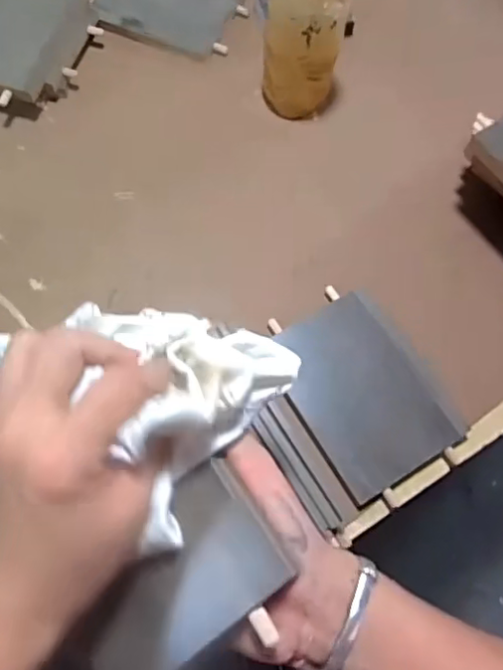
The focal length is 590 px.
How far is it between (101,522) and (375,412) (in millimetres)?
315

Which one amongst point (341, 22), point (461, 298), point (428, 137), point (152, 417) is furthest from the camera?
point (428, 137)

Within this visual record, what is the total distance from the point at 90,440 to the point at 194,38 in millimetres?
561

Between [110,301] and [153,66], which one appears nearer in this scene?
[110,301]

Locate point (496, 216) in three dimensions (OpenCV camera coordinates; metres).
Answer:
(0.238, -0.119, 0.592)

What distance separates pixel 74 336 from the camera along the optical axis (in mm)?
259

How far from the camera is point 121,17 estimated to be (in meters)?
0.64

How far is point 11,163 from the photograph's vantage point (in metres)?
0.59

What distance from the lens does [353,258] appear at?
588 millimetres

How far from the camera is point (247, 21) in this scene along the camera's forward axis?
65.7 cm

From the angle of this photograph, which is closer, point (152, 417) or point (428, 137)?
point (152, 417)

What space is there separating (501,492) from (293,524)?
139.8 cm

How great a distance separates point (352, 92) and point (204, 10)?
0.649 feet

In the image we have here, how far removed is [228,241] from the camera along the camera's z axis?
0.60 metres

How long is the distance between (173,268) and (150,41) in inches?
11.02

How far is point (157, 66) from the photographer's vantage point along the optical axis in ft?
2.11

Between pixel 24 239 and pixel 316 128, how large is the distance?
33.1 cm

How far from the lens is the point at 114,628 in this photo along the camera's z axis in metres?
0.30

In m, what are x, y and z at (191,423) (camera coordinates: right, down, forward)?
(-0.026, 0.036, 0.249)

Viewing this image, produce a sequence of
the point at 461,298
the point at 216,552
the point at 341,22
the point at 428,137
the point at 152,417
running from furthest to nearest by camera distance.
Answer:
the point at 428,137 → the point at 461,298 → the point at 341,22 → the point at 216,552 → the point at 152,417

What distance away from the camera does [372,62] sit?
649 millimetres

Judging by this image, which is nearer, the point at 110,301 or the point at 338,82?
the point at 110,301

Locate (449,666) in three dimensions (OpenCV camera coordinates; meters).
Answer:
(0.087, 0.146, 0.286)
